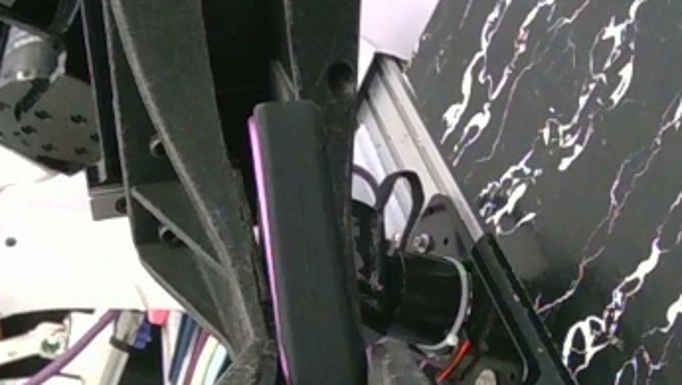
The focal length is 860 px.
[INFO] direct distance the point at (601,105)–the phone near (307,267): 416 mm.
[INFO] depth at the phone near (307,267): 129 mm.
[INFO] foreground pick, the point at (426,154) vs the point at (281,28): The point at (281,28).
[INFO] the point at (511,66) camera depth: 613 mm.
[INFO] the point at (601,105) depth (from camera): 507 mm.
[INFO] 3D dist the point at (426,154) to the point at (653,42): 249 mm.
